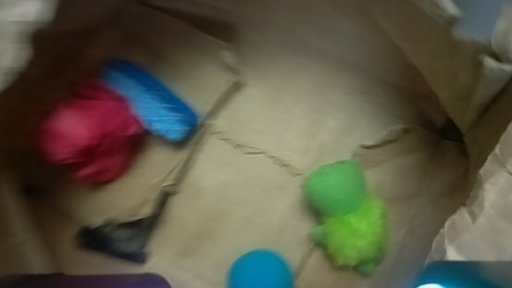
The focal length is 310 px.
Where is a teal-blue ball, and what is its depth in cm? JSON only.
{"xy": [262, 282], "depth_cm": 17.7}
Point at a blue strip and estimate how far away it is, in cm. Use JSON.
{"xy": [149, 110], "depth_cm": 18.5}
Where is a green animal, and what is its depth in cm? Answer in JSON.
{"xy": [344, 214], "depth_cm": 17.4}
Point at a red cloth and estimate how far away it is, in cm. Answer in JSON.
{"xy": [88, 135], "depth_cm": 16.1}
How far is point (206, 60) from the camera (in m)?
0.210
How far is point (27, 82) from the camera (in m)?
0.149
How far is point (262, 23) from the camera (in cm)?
20.6
